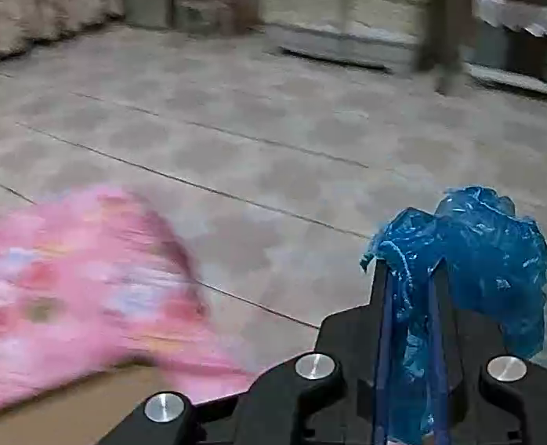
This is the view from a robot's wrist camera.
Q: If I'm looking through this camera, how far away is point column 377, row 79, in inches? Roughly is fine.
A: about 76 inches
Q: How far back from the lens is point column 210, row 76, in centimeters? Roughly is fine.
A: about 199 centimeters
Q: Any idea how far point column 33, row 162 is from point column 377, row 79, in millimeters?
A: about 1387 millimeters
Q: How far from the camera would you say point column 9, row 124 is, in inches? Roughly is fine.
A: about 67 inches
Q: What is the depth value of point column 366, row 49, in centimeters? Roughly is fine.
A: about 195 centimeters
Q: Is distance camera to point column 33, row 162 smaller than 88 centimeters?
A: no
